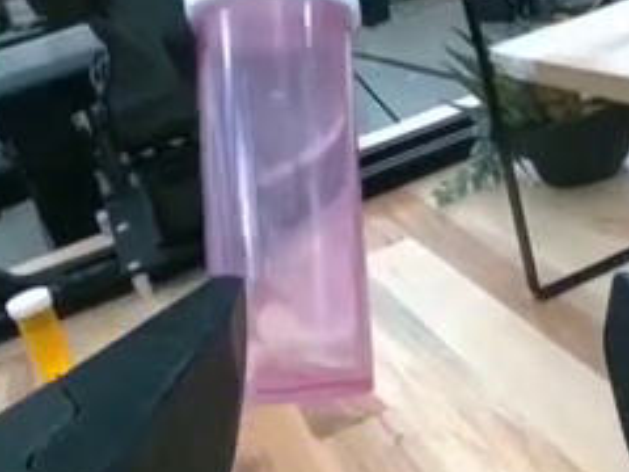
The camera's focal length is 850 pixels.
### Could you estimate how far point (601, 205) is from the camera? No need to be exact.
57 cm

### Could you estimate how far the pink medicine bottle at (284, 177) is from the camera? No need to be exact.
12 cm

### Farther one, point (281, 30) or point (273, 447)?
point (273, 447)

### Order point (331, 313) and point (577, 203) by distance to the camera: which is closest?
point (331, 313)

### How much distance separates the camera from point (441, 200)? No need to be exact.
66 cm

